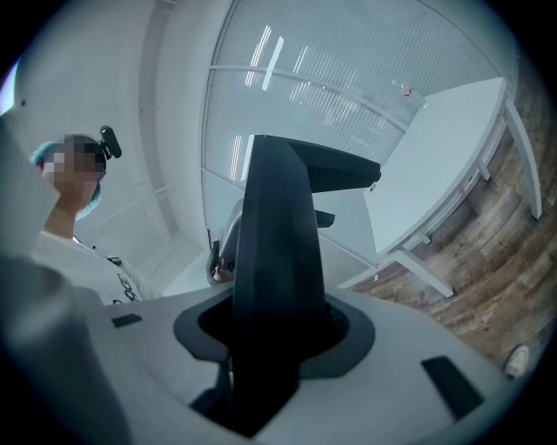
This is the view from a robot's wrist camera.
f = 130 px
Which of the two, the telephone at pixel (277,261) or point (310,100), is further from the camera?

Point (310,100)

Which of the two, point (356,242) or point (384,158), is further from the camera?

Point (356,242)

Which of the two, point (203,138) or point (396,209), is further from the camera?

Point (203,138)

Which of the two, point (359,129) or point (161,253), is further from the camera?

Point (161,253)

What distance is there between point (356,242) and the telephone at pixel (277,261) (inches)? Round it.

About 50 in

